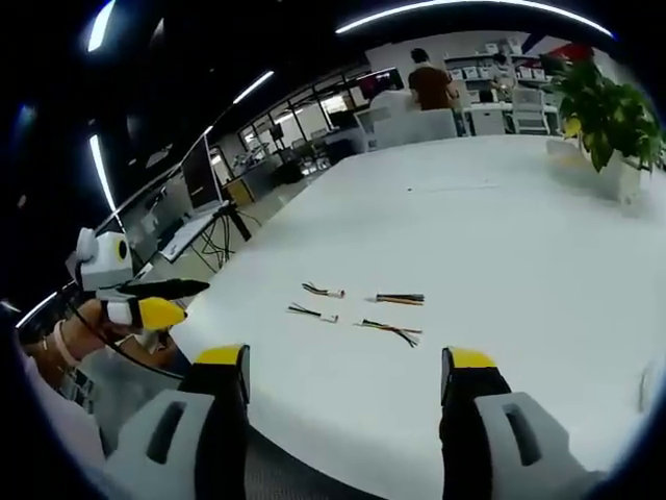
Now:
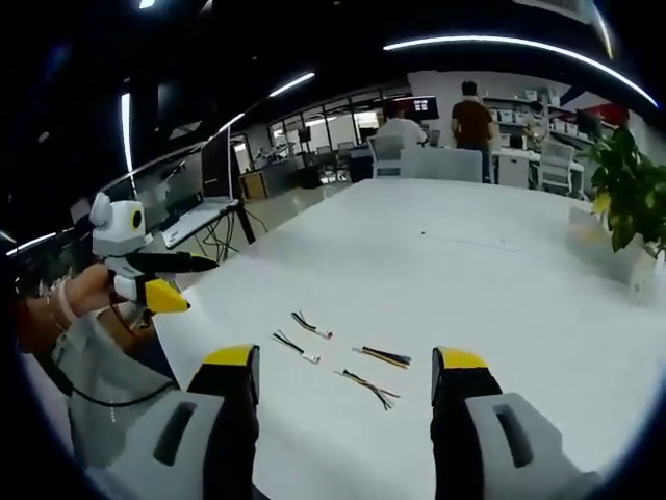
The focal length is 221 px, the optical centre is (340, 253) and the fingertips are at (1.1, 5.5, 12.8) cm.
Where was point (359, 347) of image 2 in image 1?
[372, 296]
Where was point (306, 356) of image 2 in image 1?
[324, 318]
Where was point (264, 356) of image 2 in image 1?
[283, 329]
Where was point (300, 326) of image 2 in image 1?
[312, 294]
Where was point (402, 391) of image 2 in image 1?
[422, 326]
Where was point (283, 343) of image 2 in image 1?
[299, 312]
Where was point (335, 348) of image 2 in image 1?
[350, 303]
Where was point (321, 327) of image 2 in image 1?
[332, 289]
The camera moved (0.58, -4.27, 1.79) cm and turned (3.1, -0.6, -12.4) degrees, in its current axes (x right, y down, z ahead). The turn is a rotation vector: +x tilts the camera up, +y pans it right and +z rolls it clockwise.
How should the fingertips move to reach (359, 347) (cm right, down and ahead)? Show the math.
Same point in image 1: (372, 296)
Lens distortion: too large to triangulate
Estimated depth ≈ 28.6 cm
Right of the camera ≈ 2.7 cm
Down from the camera ≈ 13.1 cm
From the fingertips = (right, down, depth) - fingertips = (2.7, 13.1, 28.6) - (1.1, 5.5, 12.8) = (1.6, 7.6, 15.8) cm
Between the fingers? no
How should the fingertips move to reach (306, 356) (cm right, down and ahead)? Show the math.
Same point in image 1: (324, 318)
Lens distortion: too large to triangulate
Estimated depth ≈ 28.7 cm
Right of the camera ≈ -4.8 cm
Down from the camera ≈ 14.8 cm
From the fingertips = (right, down, depth) - fingertips = (-4.8, 14.8, 28.7) - (1.1, 5.5, 12.8) = (-5.9, 9.3, 15.9) cm
Between the fingers? no
